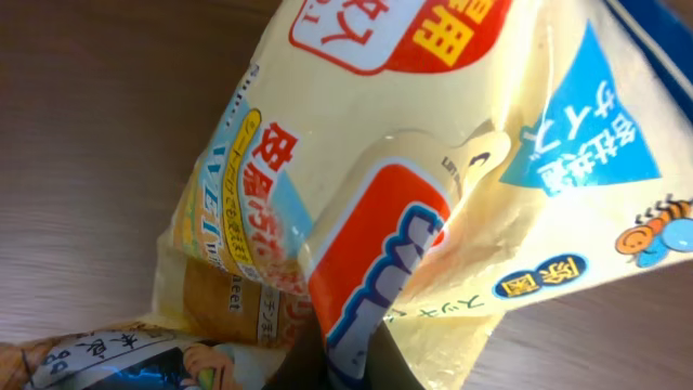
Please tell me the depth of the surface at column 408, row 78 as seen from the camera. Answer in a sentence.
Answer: That's 7.4 cm.
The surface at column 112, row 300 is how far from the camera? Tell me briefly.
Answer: About 11.6 cm from the camera.
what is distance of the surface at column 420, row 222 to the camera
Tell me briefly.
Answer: Close to 7.3 cm.
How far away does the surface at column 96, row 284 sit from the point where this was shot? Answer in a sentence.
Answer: It's roughly 11.5 cm from the lens.
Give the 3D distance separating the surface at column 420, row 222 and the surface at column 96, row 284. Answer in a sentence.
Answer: The distance is about 10.8 cm.
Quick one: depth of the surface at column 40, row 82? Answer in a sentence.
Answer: It's 10.2 cm away.
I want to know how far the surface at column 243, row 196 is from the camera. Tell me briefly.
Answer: Close to 8.3 cm.
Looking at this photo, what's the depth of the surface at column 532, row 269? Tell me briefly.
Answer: Maybe 9.1 cm.
